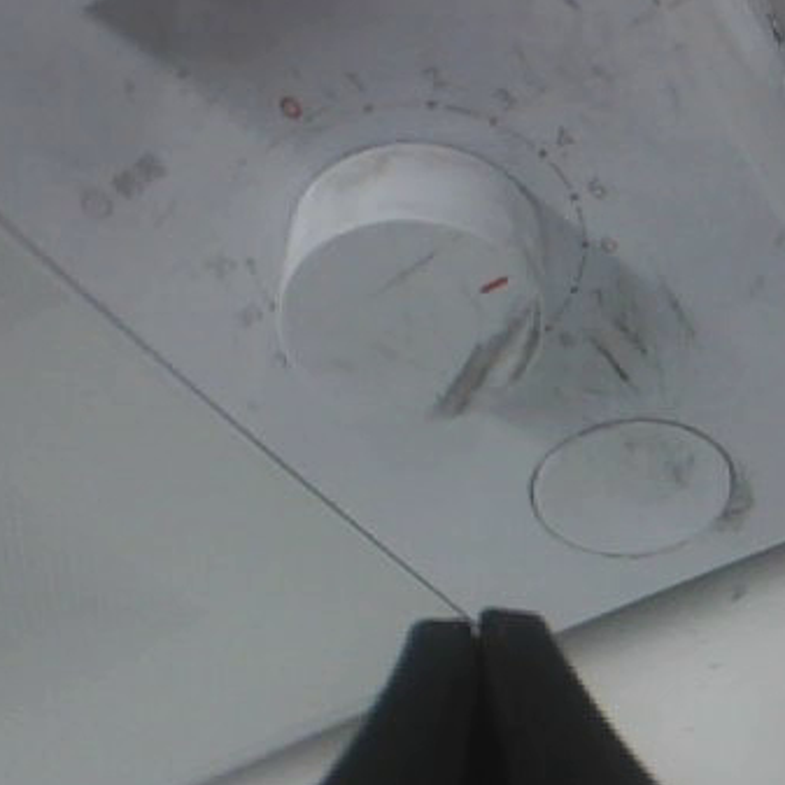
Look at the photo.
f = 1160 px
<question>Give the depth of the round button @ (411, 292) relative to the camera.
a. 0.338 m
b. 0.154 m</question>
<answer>b</answer>
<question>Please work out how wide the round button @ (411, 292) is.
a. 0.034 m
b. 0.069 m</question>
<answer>a</answer>
